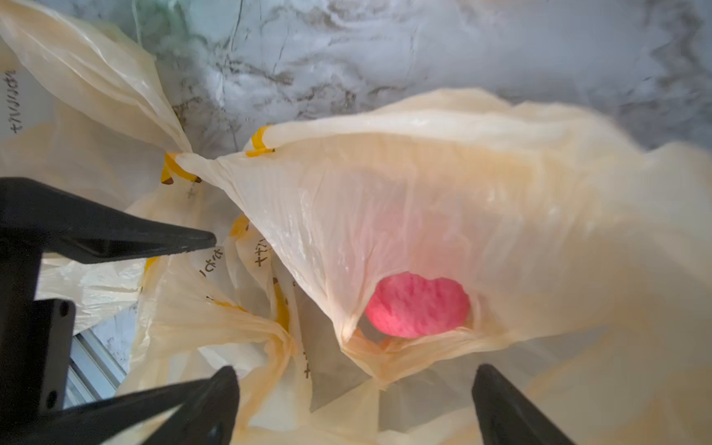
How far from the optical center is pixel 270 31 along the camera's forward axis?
0.27 meters

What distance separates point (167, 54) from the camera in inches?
12.15

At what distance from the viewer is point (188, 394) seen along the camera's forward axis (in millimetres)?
130

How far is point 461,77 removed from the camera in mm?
215

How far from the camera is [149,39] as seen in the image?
0.32m

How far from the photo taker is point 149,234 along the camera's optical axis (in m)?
0.14

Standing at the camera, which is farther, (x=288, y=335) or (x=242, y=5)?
(x=242, y=5)

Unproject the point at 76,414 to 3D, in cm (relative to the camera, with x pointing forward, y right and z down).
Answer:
(10.9, -10.9, 7.0)

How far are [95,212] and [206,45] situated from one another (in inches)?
9.70

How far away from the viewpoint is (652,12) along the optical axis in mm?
182

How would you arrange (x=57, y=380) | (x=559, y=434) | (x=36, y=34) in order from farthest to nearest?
(x=36, y=34), (x=57, y=380), (x=559, y=434)

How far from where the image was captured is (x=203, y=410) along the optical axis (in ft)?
0.24

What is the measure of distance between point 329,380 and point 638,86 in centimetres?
29.5

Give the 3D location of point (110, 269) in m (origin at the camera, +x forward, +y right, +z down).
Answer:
(0.250, -0.220, 0.039)

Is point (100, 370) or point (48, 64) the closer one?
point (48, 64)

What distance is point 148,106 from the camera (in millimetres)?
257

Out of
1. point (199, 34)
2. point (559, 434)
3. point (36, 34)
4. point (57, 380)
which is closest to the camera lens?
point (559, 434)

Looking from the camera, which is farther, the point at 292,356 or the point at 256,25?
the point at 256,25

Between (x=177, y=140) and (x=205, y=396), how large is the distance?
0.870 feet

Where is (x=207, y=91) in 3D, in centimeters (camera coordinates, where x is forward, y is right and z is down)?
(28.9, -15.4, -12.7)

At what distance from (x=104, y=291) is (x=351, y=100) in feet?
0.90

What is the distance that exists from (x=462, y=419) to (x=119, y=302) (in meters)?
0.31

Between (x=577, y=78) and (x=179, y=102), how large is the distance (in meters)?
0.36
